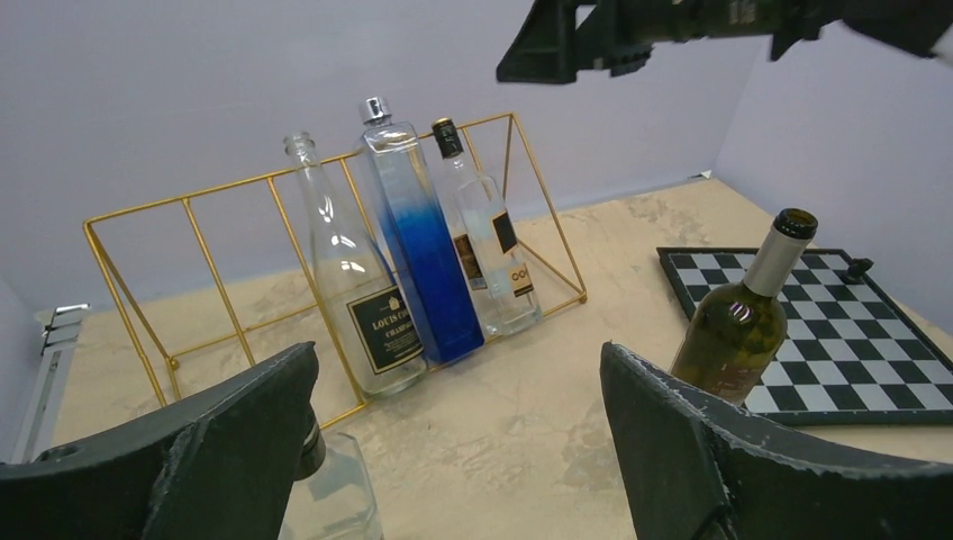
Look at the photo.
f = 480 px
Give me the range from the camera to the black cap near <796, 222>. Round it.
About 14 in

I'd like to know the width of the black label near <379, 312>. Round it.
About 2 in

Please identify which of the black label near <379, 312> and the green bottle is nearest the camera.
The green bottle

